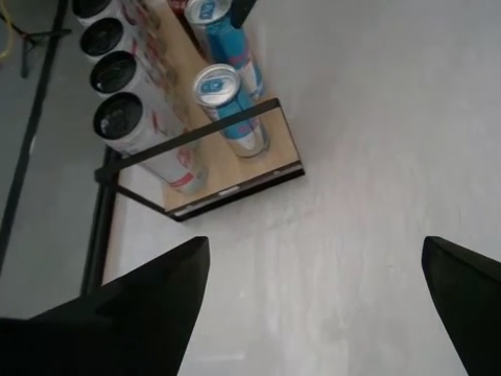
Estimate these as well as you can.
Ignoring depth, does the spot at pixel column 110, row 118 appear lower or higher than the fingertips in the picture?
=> The spot at pixel column 110, row 118 is higher in the picture.
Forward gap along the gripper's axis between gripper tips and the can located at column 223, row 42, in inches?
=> 11.6in from the fingertips.
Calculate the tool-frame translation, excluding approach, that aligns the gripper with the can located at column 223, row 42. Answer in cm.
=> Move 7.3cm to the left and 8.2cm up.
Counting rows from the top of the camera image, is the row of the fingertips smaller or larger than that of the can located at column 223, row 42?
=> The row number is larger for the fingertips.
